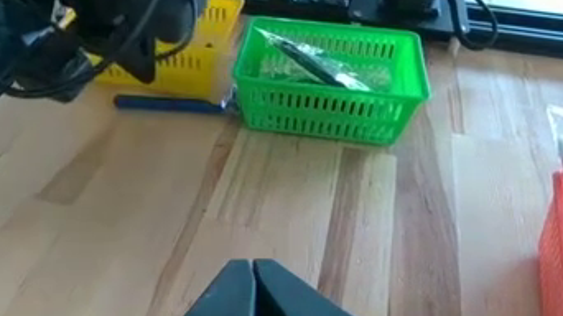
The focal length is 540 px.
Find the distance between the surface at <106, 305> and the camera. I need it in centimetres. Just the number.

31.3

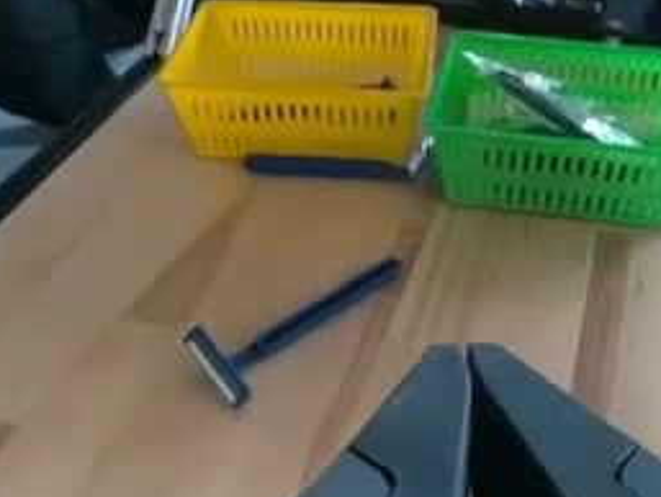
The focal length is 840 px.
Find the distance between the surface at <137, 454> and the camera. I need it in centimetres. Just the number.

35.0

